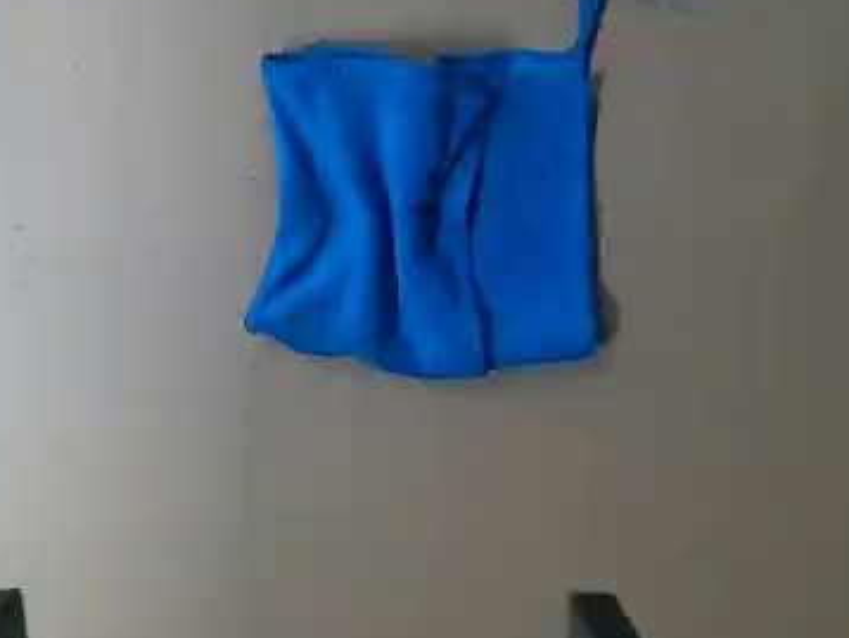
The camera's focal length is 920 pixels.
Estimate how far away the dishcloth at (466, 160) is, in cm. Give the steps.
Actual span ≈ 14.3 cm
Opposite edges: (276, 158), (593, 162)
Apparent span = √((593 - 276)² + (162 - 158)²) = 317 px
Distance = focal length · actual span / apparent span = 920 · 14.3 / 317 = 41.5 cm
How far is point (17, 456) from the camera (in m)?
0.465
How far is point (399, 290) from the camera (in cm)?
42.4
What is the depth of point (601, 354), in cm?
44.0
